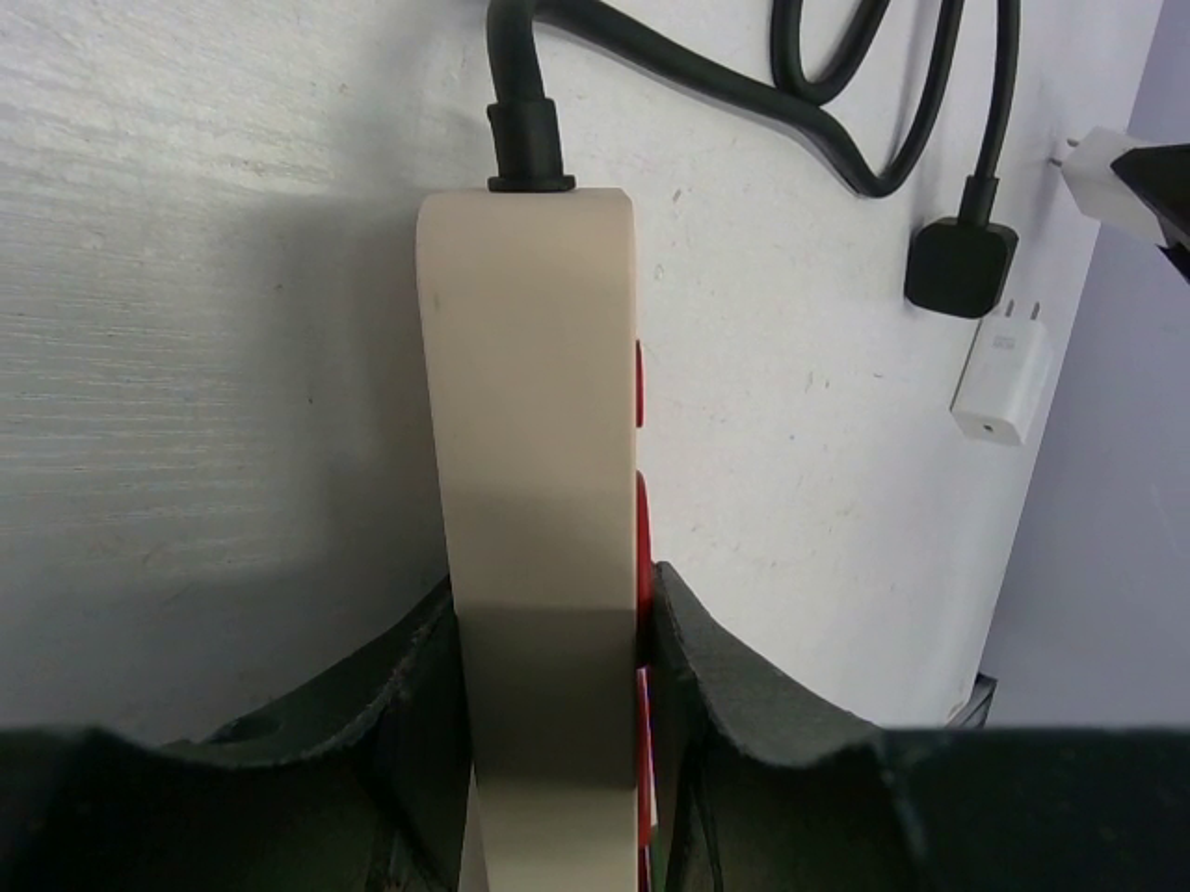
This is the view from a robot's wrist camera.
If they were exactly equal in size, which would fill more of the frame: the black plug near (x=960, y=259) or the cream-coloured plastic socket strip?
the cream-coloured plastic socket strip

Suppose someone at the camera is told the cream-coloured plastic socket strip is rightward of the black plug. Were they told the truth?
no

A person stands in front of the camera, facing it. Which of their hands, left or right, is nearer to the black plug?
left

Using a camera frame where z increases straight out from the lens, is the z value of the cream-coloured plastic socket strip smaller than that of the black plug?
yes

